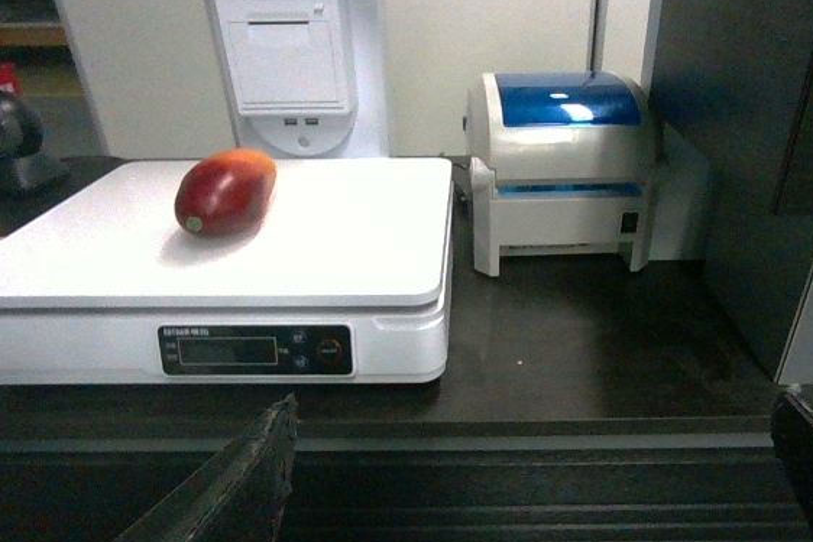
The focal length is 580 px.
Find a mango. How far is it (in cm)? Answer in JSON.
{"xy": [224, 192], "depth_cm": 41.9}
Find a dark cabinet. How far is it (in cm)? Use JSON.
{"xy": [781, 100], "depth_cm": 29.3}
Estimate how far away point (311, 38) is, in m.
0.594
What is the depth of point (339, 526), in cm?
44.0
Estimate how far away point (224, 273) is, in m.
0.400
